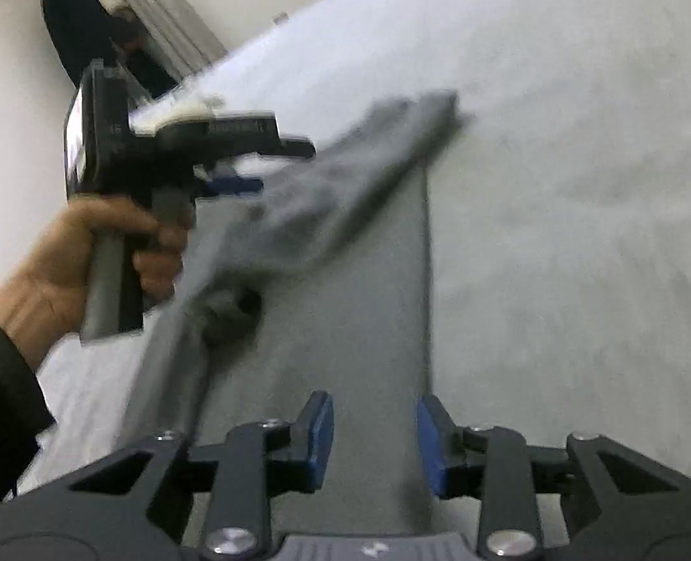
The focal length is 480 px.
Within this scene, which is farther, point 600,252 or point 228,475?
point 600,252

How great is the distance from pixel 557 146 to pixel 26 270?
35.9cm

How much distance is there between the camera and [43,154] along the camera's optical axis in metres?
1.82

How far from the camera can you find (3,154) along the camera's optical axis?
1631 mm

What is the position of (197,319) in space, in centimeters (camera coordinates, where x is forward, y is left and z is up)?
(36.0, 11.6, -3.0)

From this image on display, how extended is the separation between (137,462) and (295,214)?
0.31 metres

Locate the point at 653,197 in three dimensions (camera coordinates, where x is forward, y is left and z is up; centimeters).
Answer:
(21.0, -16.1, 4.5)

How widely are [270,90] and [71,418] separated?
23.85 inches

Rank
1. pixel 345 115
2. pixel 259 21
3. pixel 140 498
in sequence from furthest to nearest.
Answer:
pixel 259 21 > pixel 345 115 > pixel 140 498

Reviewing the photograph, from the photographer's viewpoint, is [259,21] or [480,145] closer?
[480,145]

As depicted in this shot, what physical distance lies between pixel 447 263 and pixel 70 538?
0.783 ft

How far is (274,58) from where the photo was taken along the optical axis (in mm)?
964

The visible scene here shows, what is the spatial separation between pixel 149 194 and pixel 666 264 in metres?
0.31

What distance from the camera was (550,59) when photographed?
0.36 metres

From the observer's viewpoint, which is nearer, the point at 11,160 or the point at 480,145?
the point at 480,145

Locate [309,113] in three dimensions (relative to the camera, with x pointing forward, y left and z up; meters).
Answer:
(0.573, 0.046, 0.210)

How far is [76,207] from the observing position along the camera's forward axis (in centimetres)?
27.2

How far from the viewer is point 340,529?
19.4 centimetres

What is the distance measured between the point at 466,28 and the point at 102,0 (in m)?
2.29

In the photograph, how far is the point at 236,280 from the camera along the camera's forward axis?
1.178 feet

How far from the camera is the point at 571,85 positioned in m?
0.31

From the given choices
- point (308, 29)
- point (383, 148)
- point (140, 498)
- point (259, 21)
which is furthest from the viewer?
point (259, 21)

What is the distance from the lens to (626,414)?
15.5 centimetres
